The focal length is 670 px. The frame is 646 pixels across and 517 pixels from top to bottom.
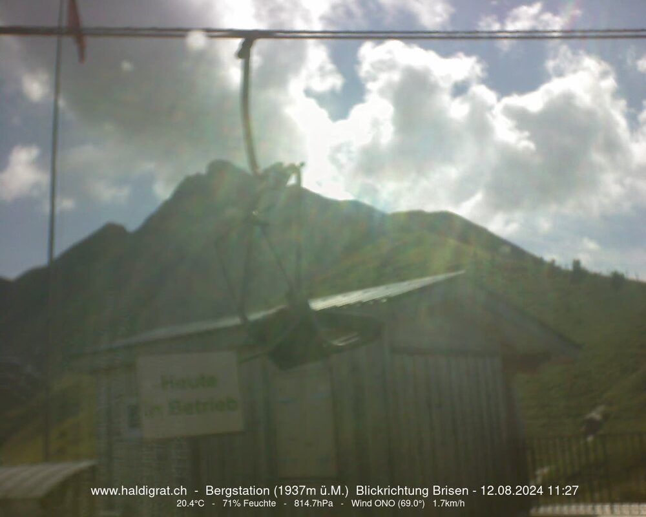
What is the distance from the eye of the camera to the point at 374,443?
8.05 meters

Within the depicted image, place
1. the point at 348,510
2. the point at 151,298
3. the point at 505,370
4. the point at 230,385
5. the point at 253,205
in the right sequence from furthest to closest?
the point at 151,298
the point at 505,370
the point at 348,510
the point at 253,205
the point at 230,385

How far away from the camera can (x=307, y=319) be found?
6316 mm

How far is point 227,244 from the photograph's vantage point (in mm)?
6340

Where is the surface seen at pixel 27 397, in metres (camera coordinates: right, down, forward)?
(-16.60, 7.82, 37.44)

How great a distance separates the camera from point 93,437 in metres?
14.3

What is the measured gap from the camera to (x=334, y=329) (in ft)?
24.6

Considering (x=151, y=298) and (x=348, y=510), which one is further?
(x=151, y=298)

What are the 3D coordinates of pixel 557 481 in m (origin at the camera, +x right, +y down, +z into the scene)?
(5.11, 4.86, 14.55)

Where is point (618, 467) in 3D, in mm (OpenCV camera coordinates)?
(6760, 4780, 15250)

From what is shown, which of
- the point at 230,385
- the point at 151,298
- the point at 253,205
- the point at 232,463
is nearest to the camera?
the point at 230,385

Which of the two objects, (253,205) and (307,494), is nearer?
(253,205)

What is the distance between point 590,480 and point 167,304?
67.9 metres

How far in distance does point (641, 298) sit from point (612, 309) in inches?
71.2

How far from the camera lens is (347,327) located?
24.1ft

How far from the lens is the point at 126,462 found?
39.2 feet

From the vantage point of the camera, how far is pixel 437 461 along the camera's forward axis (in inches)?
348

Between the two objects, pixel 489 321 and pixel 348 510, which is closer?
pixel 348 510

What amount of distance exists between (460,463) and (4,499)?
6.09 metres

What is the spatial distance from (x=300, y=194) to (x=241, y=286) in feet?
3.89

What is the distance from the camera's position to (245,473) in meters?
9.38

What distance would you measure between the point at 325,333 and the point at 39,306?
6913 centimetres

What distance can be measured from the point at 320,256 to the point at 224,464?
70.1 m
